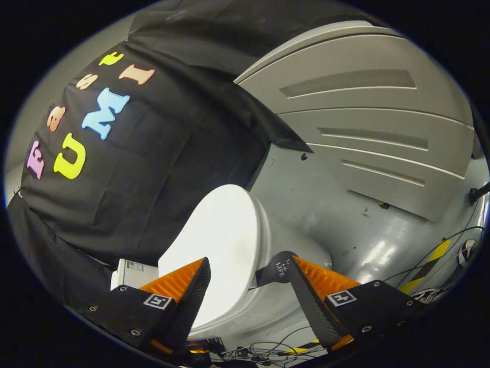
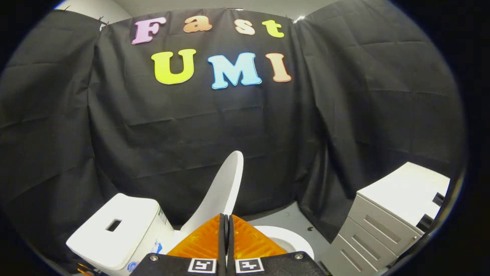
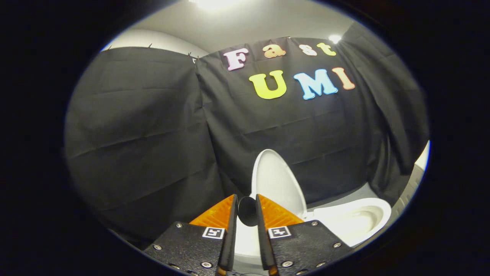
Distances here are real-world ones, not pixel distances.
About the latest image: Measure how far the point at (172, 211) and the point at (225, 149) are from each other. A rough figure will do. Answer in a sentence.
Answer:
My estimate is 73 cm.
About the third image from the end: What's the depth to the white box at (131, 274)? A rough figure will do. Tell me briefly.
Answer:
Somewhere near 38 cm.
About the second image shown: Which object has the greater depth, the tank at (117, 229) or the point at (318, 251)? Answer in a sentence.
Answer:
The point at (318, 251) is deeper.
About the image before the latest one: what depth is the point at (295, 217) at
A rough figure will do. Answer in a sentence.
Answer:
Its depth is about 110 cm.
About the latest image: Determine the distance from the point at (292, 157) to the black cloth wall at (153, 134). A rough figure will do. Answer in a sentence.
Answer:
That's roughly 108 cm.
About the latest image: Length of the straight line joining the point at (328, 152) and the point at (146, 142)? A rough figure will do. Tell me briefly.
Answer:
Straight line: 139 cm.
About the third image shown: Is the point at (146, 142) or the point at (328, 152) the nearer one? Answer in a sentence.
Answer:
The point at (146, 142) is closer.
